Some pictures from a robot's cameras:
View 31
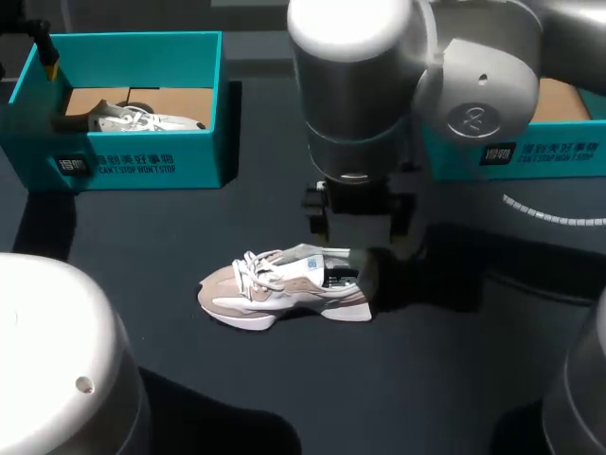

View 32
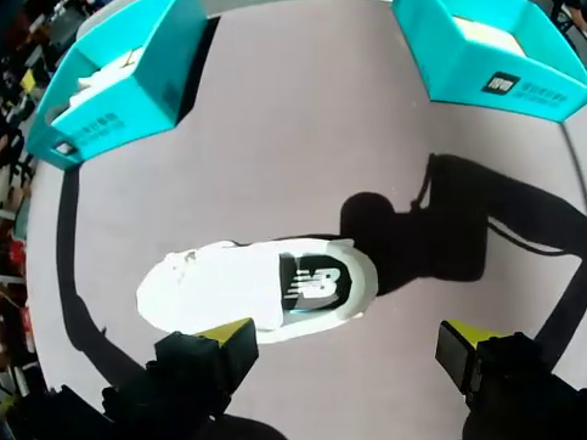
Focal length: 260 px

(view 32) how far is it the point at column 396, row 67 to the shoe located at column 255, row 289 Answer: 40.1 cm
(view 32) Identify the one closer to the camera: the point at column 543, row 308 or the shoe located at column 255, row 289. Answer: the shoe located at column 255, row 289
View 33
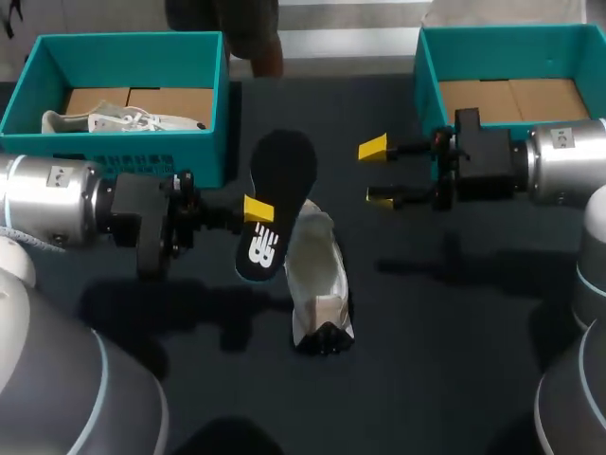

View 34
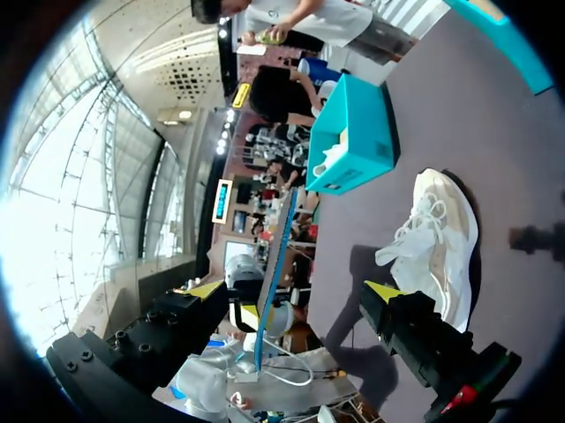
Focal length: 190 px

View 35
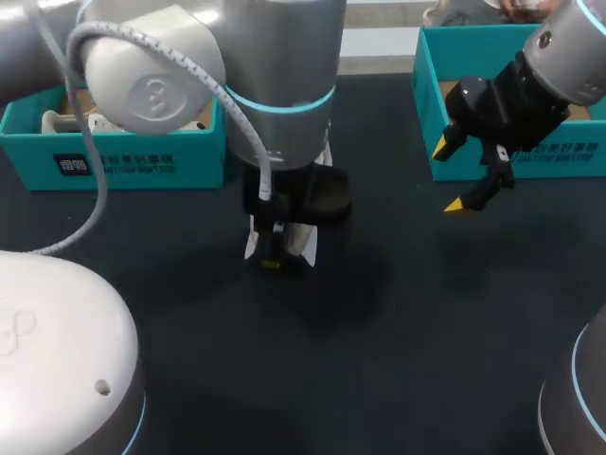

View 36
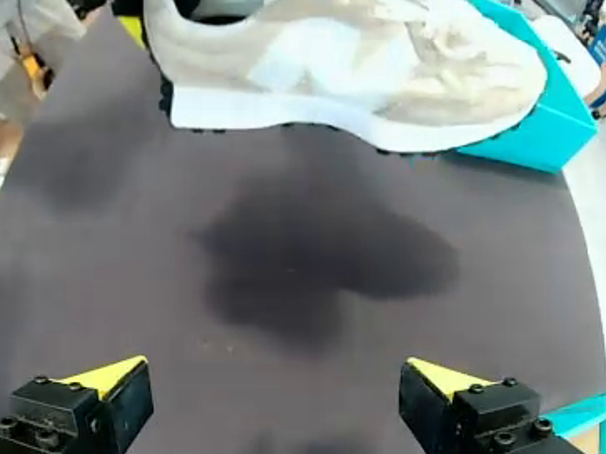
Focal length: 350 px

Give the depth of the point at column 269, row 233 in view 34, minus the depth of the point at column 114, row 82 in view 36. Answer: 234.5 cm
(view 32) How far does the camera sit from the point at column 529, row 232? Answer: 27.1 cm
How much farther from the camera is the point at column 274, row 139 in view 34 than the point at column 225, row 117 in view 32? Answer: 377.3 cm
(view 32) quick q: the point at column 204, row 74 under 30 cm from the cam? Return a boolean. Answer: false
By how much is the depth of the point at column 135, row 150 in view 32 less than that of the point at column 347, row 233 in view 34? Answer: 26.2 cm
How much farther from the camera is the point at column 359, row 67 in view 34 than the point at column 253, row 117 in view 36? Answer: 163.1 cm
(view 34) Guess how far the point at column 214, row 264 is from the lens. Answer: 630.9 cm
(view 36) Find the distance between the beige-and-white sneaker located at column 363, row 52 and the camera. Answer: 17.5 cm
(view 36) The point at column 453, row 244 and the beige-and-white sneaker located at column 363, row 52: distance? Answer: 33.7 cm
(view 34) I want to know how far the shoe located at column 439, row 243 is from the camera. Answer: 18.1 cm
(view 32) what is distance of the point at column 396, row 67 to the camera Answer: 35.3 cm
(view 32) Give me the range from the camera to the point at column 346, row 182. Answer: 32.0 cm
